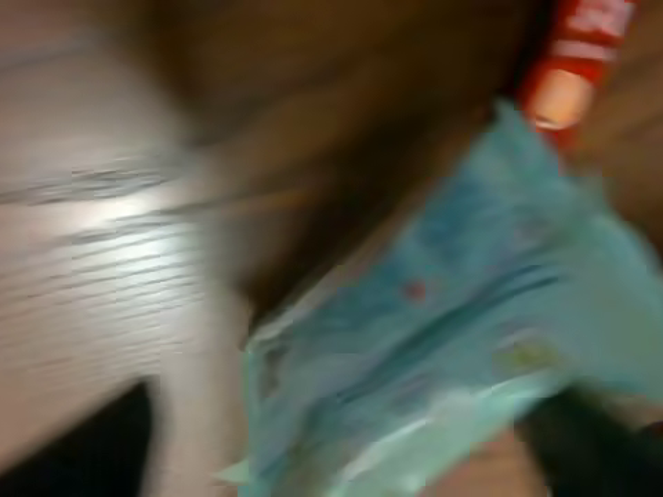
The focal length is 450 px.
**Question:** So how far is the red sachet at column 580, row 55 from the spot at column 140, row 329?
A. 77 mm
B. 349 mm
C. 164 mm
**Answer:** C

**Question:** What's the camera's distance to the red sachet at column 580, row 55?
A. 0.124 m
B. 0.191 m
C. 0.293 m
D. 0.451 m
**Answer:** A

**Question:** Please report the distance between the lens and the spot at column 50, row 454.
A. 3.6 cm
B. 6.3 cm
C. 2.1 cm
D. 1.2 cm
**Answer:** B

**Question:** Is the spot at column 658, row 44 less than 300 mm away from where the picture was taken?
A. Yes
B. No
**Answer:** A

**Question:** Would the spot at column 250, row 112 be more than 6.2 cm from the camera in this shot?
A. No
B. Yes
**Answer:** B

